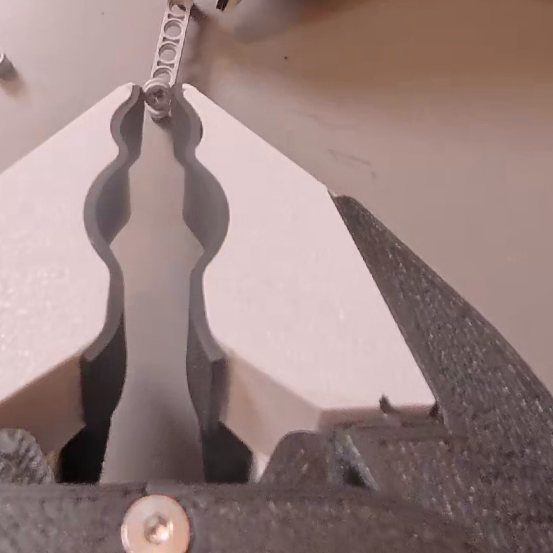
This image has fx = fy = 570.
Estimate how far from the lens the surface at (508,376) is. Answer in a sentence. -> The range from the camera to the surface at (508,376) is 8.0 cm.
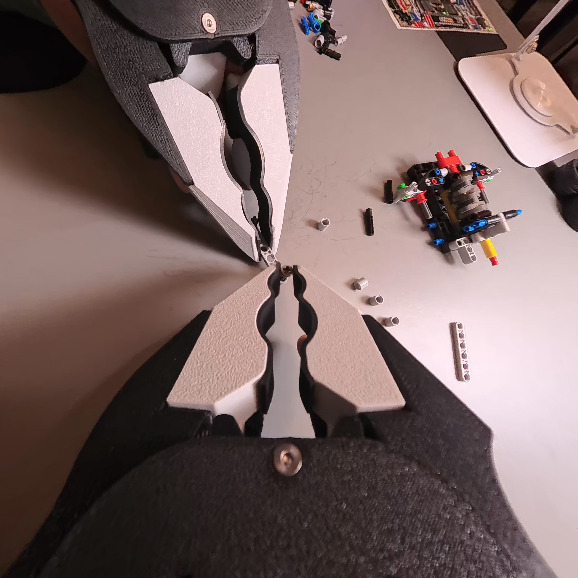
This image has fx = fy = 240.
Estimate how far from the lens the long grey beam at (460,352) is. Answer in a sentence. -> The range from the camera to the long grey beam at (460,352) is 19.6 cm.
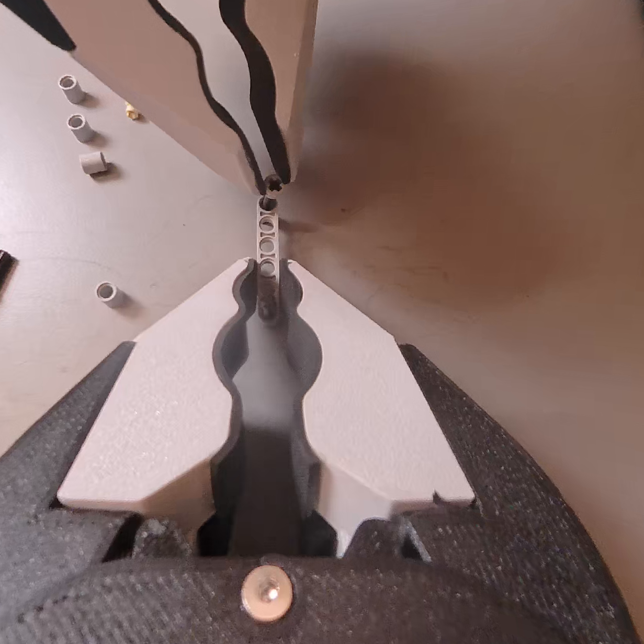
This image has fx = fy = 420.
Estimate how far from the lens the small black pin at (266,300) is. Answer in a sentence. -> The range from the camera to the small black pin at (266,300) is 14.4 cm.
